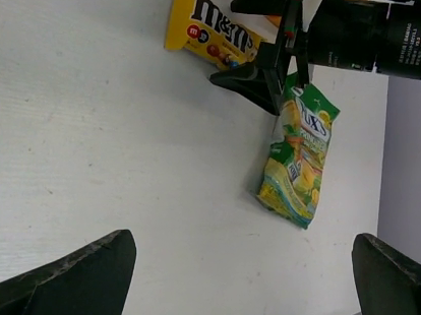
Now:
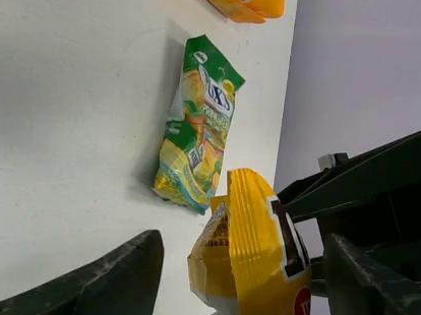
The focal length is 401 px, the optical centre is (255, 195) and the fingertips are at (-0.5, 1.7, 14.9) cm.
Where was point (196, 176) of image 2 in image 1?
[296, 188]
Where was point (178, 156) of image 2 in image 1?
[279, 169]
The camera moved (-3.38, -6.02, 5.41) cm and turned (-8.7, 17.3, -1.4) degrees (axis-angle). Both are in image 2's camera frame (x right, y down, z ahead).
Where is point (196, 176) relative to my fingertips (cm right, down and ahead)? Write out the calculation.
Match in image 1: (296, 188)
Lens distortion: small
Without the rotation = (296, 188) rotated by (8.7, -17.3, 1.4) degrees = (174, 125)
Parallax in y = 125 - 176 = -51 px
Pixels from centre = 125 - 195 = -70 px
Depth = (focal length × move down - pixels from centre × move ahead) / parallax = (401 × (-6.02) - (-70) × 5.41) / (-51) = (-2414.02 - (-378.7)) / (-51) = -2035.32 / (-51) = 39.9 cm
Right of the camera = (x - centre x) × depth / focal length = (196 - 255) × 39.9 / 401 = -5.9 cm
Down from the camera = (y - centre y) × depth / focal length = (176 - 195) × 39.9 / 401 = -1.9 cm
Offset = (right, down, depth) - fingertips = (-5.9, -1.9, 39.9) - (-0.5, 1.7, 14.9) = (-5.4, -3.6, 25.0) cm
Between the fingers? no
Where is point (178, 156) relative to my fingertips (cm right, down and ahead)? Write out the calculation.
Match in image 1: (279, 169)
Lens distortion: small
Without the rotation = (279, 169) rotated by (8.7, -17.3, 1.4) degrees = (156, 104)
Parallax in y = 104 - 156 = -52 px
Pixels from centre = 104 - 195 = -91 px
Depth = (focal length × move down - pixels from centre × move ahead) / parallax = (401 × (-6.02) - (-91) × 5.41) / (-52) = (-2414.02 - (-492.31)) / (-52) = -1921.71 / (-52) = 37.0 cm
Right of the camera = (x - centre x) × depth / focal length = (178 - 255) × 37.0 / 401 = -7.1 cm
Down from the camera = (y - centre y) × depth / focal length = (156 - 195) × 37.0 / 401 = -3.6 cm
Offset = (right, down, depth) - fingertips = (-7.1, -3.6, 37.0) - (-0.5, 1.7, 14.9) = (-6.6, -5.3, 22.1) cm
Between the fingers? no
